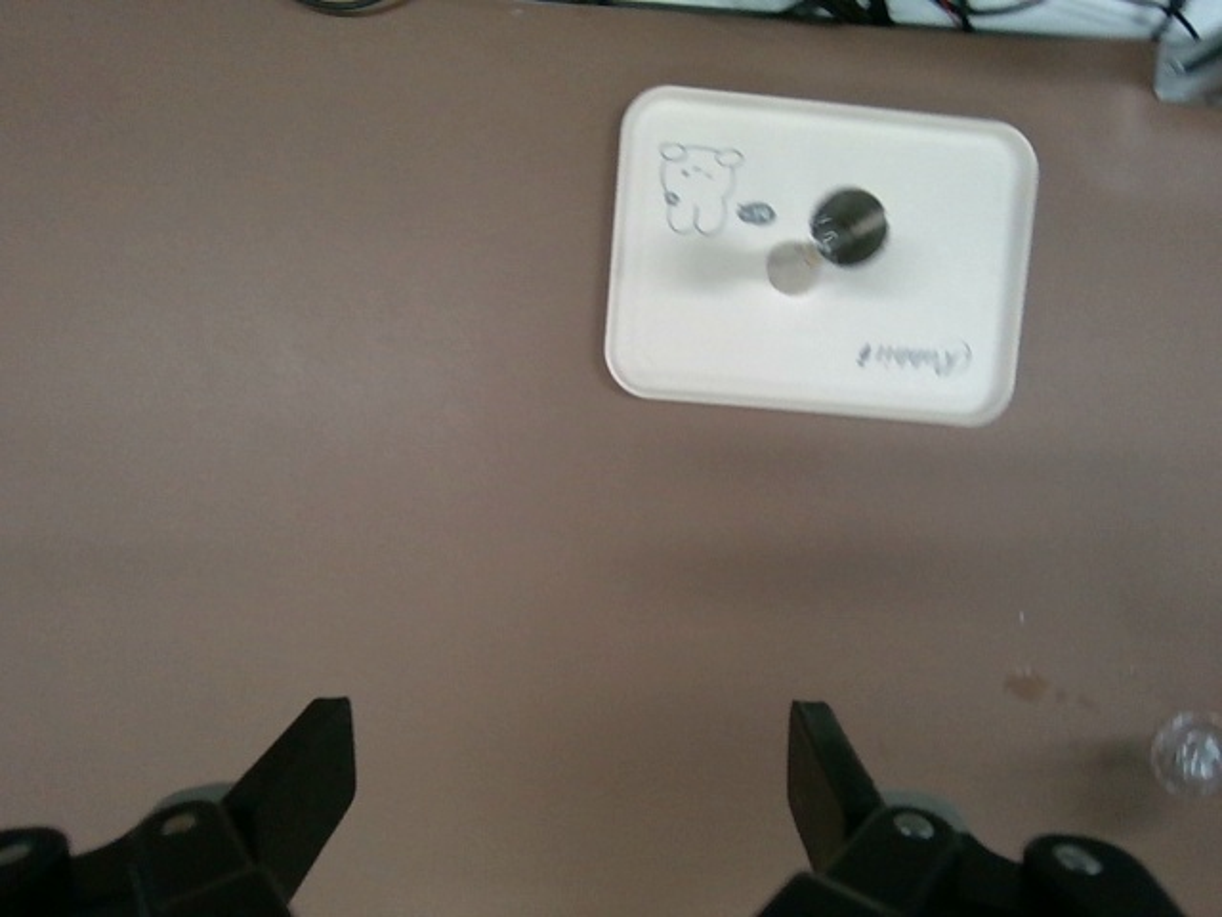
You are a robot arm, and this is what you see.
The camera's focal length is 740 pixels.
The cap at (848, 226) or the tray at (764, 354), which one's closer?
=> Looks like the cap.
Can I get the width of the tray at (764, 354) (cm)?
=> Best guess: 22.3 centimeters.
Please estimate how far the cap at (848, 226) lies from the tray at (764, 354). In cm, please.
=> The distance is about 13.5 centimeters.
